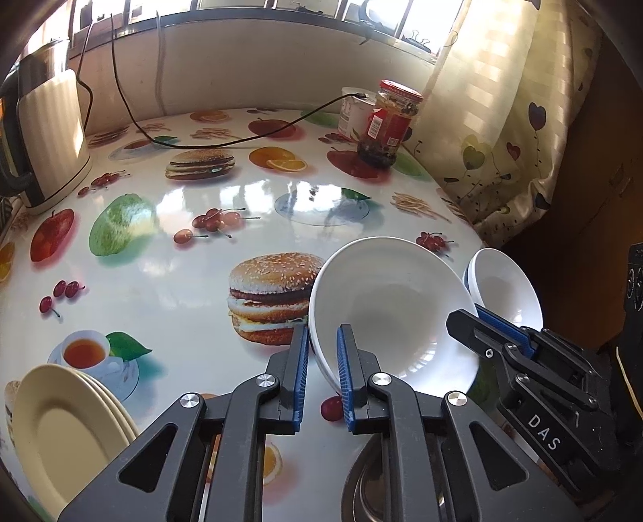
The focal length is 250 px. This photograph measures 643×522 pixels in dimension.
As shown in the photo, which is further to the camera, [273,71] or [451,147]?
[451,147]

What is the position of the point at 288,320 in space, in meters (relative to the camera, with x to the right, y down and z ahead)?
(-0.024, 0.039, 0.185)

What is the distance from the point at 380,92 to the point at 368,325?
0.314 metres

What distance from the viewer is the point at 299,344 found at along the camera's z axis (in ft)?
0.333

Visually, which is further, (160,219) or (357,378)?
(160,219)

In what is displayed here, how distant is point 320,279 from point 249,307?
3.19 inches

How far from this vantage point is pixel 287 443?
0.435 feet

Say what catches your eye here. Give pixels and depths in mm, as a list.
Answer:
- table (160, 281): 174 mm
- big bowl (394, 313): 162 mm

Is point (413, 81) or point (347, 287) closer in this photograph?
point (347, 287)

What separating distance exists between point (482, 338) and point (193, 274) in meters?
0.213

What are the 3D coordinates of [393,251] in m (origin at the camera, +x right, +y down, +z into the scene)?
(0.048, -0.012, 0.157)

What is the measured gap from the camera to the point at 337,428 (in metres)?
0.145

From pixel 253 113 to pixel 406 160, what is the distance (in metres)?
0.303

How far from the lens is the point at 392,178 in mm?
346

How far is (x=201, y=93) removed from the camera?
346 millimetres

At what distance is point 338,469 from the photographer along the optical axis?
12.7 cm

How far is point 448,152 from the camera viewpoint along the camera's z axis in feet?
1.390

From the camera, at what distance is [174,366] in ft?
0.466
